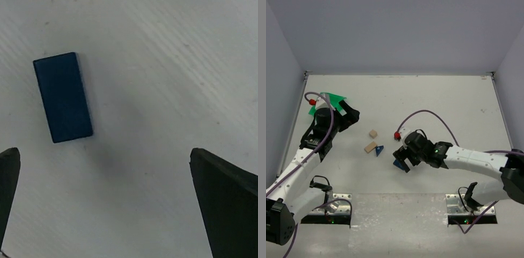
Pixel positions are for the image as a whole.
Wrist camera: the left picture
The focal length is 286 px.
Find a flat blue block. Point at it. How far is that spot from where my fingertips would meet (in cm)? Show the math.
Where the fingertips would meet: pixel (107, 148), depth ≈ 14.9 cm
Flat blue block: pixel (63, 97), depth ≈ 19.6 cm
Forward = object depth - fingertip depth = 19.6 - 14.9 = 4.7 cm
Right of the fingertips ≈ -3.0 cm
Down from the fingertips ≈ -2.9 cm
Straight-line distance = sqrt(forward^2 + right^2 + down^2) = sqrt(4.7^2 + (-3.0)^2 + (-2.9)^2) = 6.3 cm
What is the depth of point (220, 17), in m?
0.196
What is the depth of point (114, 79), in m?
0.206
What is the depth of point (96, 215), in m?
0.226
